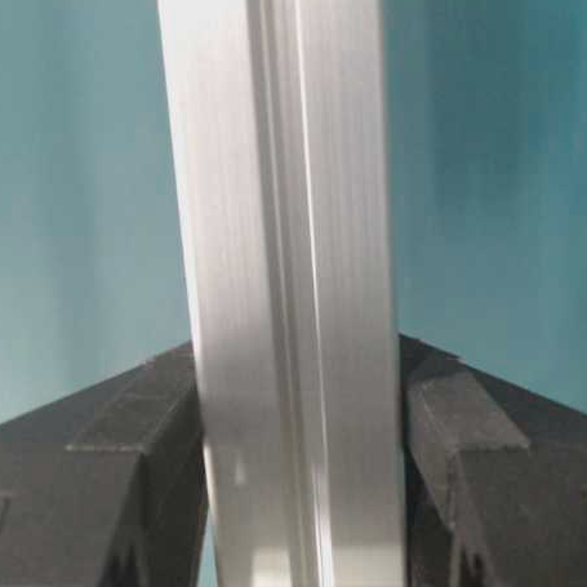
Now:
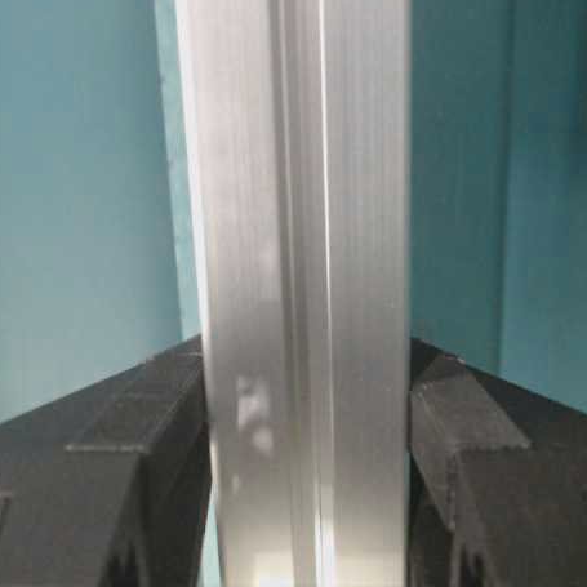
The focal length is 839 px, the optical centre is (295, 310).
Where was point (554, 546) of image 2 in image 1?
on the gripper
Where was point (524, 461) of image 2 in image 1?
on the gripper
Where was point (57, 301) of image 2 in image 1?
[135, 199]
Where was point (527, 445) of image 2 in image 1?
on the gripper
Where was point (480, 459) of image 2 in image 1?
on the gripper
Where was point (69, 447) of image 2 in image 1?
on the gripper
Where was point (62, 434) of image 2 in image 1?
on the gripper
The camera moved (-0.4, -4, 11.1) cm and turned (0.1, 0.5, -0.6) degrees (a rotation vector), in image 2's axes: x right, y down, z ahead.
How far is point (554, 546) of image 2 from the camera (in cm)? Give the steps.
Same point in image 1: it moves with the camera, so can't triangulate
Depth by eye ≈ 7.3 cm
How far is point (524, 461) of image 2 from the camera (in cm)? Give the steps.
Same point in image 1: it moves with the camera, so can't triangulate
Depth by eye ≈ 8.6 cm
